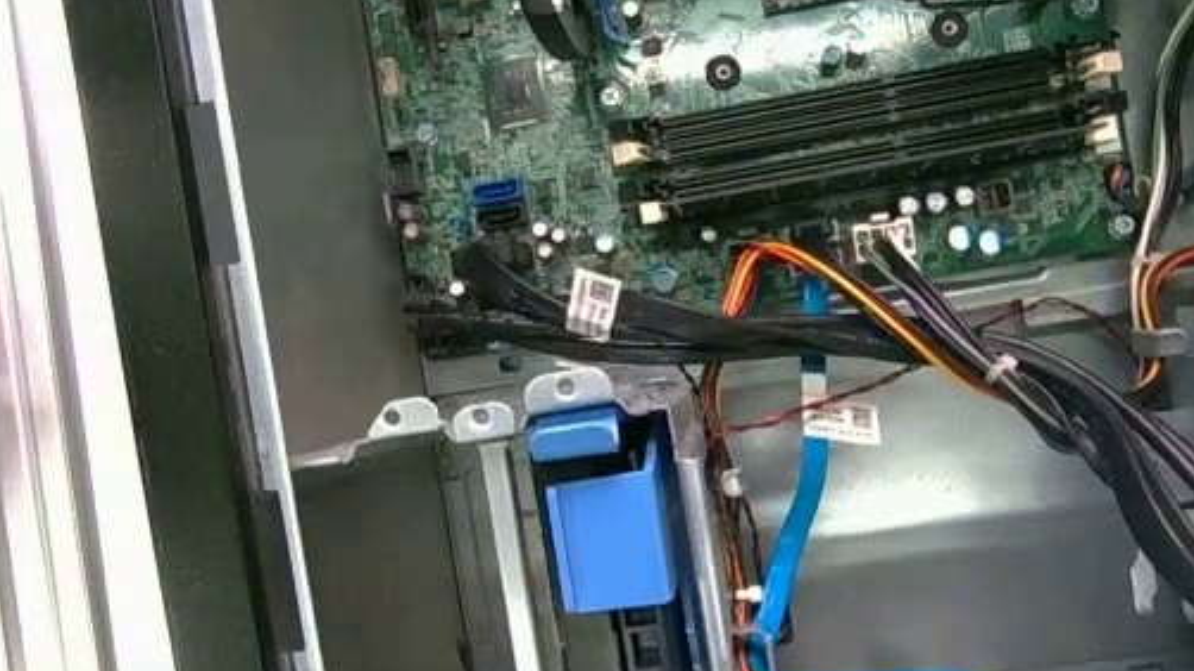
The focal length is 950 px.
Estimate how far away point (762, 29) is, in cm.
32.0
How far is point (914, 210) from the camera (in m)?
0.30
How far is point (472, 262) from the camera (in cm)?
28.7
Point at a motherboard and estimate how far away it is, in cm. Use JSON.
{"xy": [688, 22], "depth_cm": 32.3}
